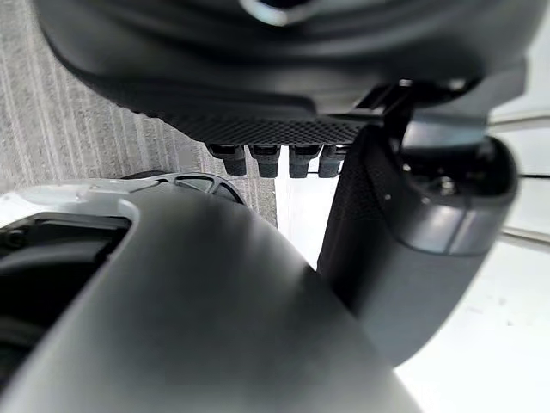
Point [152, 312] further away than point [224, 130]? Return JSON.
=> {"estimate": false}
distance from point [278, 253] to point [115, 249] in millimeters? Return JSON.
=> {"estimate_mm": 42}
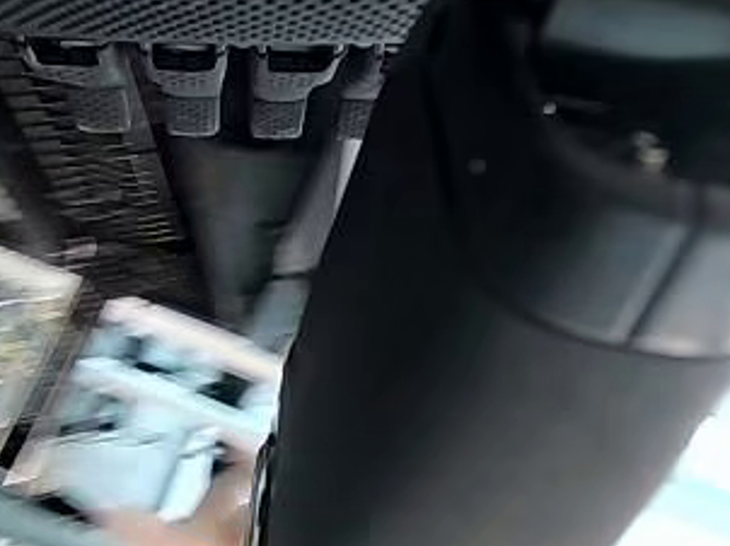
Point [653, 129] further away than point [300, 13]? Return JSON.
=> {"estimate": false}
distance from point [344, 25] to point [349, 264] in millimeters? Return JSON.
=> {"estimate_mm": 35}
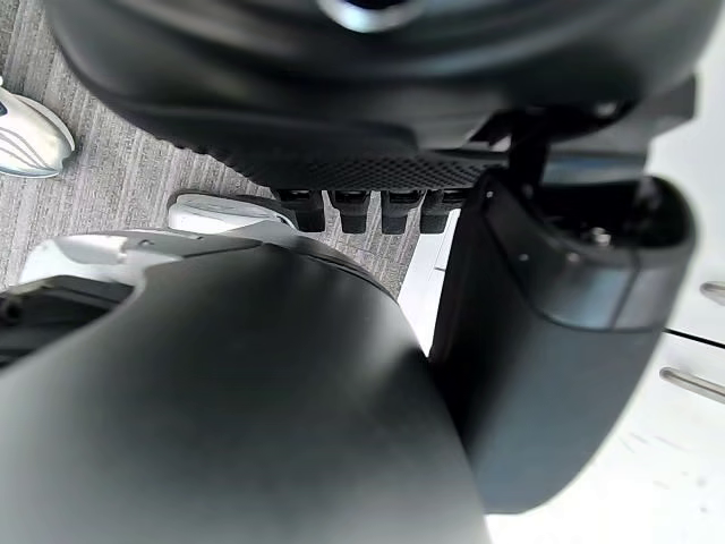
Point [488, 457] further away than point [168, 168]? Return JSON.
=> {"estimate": false}
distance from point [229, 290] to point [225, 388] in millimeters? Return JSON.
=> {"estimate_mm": 26}
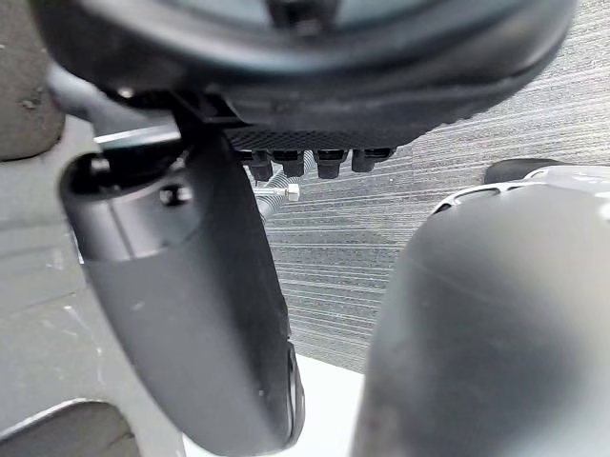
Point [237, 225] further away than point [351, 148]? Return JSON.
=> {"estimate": false}
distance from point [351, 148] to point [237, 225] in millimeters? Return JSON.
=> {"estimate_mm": 46}
